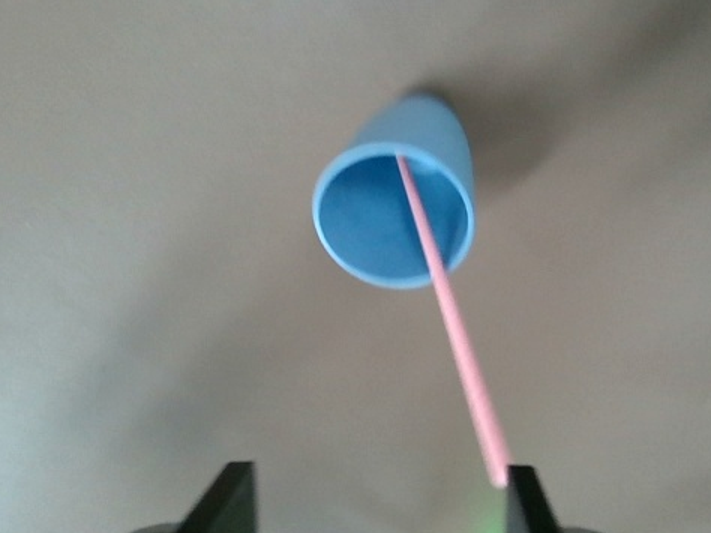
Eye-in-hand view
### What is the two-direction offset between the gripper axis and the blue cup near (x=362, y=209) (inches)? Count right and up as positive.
-0.8, 3.1

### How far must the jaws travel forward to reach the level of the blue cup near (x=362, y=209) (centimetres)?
16.4

